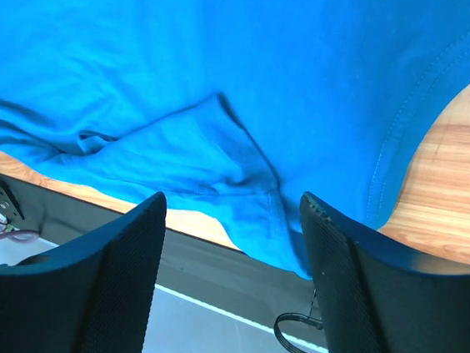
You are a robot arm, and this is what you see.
From the fingertips, the distance to the blue cloth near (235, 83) comes to 8 centimetres.
